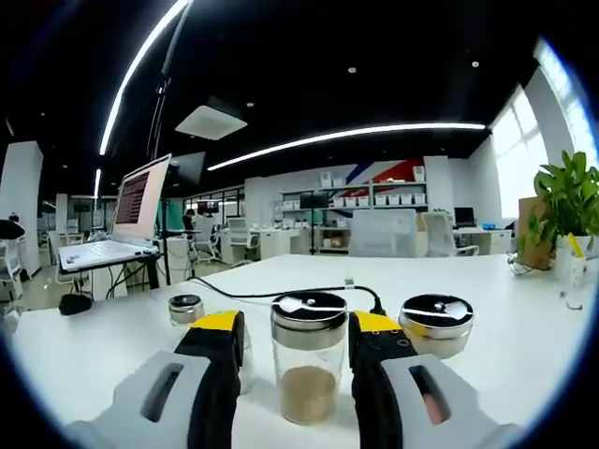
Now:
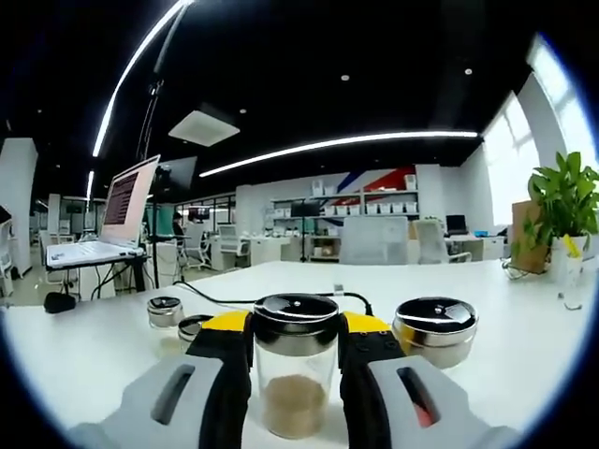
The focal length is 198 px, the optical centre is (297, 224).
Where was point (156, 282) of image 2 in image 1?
[168, 278]
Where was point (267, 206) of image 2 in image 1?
[276, 198]
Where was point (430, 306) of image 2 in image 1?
[432, 302]
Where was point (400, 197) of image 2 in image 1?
[408, 189]
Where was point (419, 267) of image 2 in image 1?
[427, 260]
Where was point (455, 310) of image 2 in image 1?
[453, 307]
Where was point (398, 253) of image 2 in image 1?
[406, 246]
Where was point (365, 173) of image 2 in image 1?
[373, 164]
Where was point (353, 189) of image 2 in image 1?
[362, 180]
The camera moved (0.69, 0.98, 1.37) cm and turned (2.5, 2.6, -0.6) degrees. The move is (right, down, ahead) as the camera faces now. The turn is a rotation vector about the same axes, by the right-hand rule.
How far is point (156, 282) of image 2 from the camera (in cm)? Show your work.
Same point in image 1: (168, 278)
Lens distortion: too large to triangulate
Depth by eye ≈ 133.8 cm
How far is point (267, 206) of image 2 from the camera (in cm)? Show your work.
Same point in image 1: (276, 198)
Lens distortion: small
Without the rotation = (276, 198) rotated by (-2.5, -2.6, 0.6) degrees = (267, 206)
Shift in x = 267 - 267 = 0 px, too small to triangulate
Depth by eye ≈ 567.8 cm
